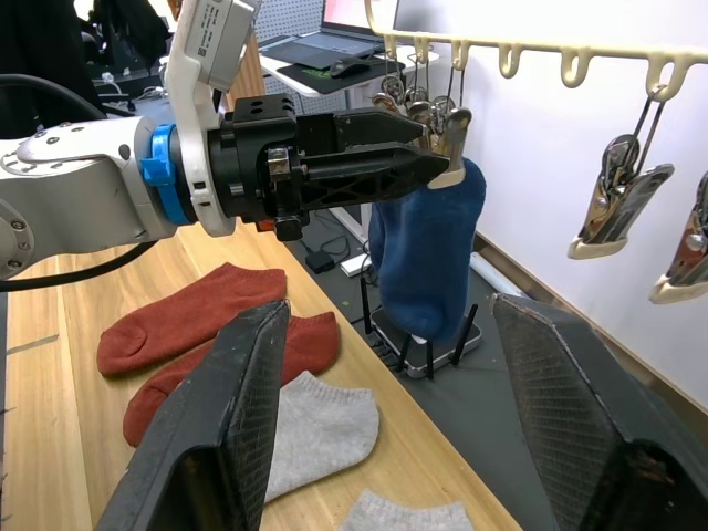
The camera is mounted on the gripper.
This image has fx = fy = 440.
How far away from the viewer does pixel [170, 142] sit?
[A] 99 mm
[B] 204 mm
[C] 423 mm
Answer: B
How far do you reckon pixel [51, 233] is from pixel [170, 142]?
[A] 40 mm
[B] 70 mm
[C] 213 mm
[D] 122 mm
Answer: B
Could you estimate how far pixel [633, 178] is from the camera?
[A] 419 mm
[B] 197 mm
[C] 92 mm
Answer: B
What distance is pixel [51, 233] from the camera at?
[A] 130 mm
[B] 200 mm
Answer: B
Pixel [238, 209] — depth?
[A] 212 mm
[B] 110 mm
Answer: A
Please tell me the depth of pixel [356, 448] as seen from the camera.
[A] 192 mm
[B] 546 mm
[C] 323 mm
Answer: C
